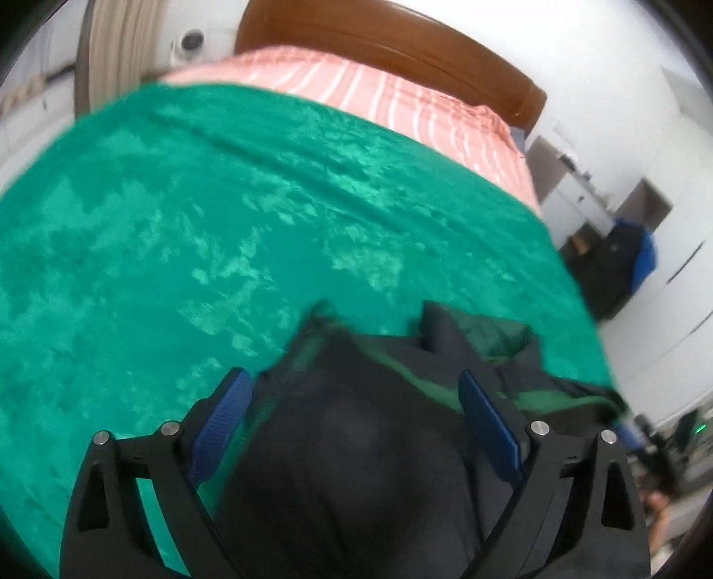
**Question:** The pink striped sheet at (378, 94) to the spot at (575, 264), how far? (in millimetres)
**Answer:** Approx. 1556 mm.

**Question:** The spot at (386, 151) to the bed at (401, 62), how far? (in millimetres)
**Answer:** Approx. 1027 mm.

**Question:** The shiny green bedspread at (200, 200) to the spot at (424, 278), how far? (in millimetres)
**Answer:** Approx. 346 mm.

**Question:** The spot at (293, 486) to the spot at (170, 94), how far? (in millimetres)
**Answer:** Approx. 952 mm.

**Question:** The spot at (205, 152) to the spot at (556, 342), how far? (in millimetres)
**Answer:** Approx. 755 mm.

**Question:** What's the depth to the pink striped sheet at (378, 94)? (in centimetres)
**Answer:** Approx. 98.4 cm.

